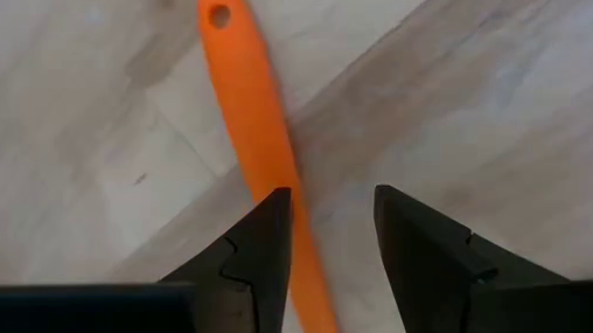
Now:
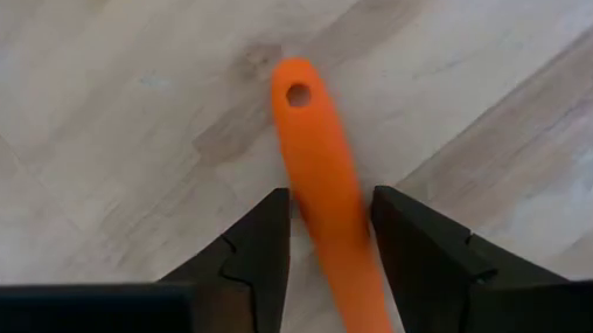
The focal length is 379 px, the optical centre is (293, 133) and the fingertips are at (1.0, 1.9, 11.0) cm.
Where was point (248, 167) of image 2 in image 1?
[172, 88]
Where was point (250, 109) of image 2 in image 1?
[170, 34]
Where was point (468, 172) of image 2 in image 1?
[378, 89]
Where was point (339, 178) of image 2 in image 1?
[263, 97]
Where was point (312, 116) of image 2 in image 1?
[233, 36]
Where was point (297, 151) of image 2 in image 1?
[223, 71]
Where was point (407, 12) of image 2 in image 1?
out of view
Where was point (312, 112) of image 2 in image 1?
[233, 33]
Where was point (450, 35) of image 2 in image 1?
out of view
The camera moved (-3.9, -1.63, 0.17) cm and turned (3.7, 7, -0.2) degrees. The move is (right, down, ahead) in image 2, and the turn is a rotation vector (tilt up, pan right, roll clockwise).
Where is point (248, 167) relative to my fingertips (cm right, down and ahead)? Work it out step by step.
In image 1: (172, 88)
Lens distortion: small
Corrected for the turn = (172, 88) rotated by (-3.7, -7, 0.2) degrees = (120, 111)
Parallax in x = 120 − 248 = -128 px
Pixels from centre = 120 − 293 = -173 px
Depth = (focal length × move right − pixels from centre × move ahead) / parallax = (379 × (-3.9) − (-173) × 0.17) / (-128) = (-1478.1 − (-29.41)) / (-128) = -1448.69 / (-128) = 11.3 cm
Right of the camera = (x − centre x) × depth / focal length = (248 − 293) × 11.3 / 379 = -1.3 cm
Down from the camera = (y − centre y) × depth / focal length = (167 − 133) × 11.3 / 379 = 1.0 cm
From the fingertips = (right, down, depth) − fingertips = (-1.3, 1.0, 11.3) − (1.0, 1.9, 11.0) = (-2.3, -0.9, 0.3) cm
Is that point where the fingertips would close? maybe
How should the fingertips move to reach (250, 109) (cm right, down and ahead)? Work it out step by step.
In image 1: (170, 34)
Lens distortion: small
Corrected for the turn = (170, 34) rotated by (-3.7, -7, 0.2) degrees = (119, 55)
Parallax in x = 119 − 250 = -131 px
Pixels from centre = 119 − 293 = -174 px
Depth = (focal length × move right − pixels from centre × move ahead) / parallax = (379 × (-3.9) − (-174) × 0.17) / (-131) = (-1478.1 − (-29.58)) / (-131) = -1448.52 / (-131) = 11.1 cm
Right of the camera = (x − centre x) × depth / focal length = (250 − 293) × 11.1 / 379 = -1.3 cm
Down from the camera = (y − centre y) × depth / focal length = (109 − 133) × 11.1 / 379 = -0.7 cm
From the fingertips = (right, down, depth) − fingertips = (-1.3, -0.7, 11.1) − (1.0, 1.9, 11.0) = (-2.3, -2.6, 0.1) cm
Is that point where the fingertips would close? no
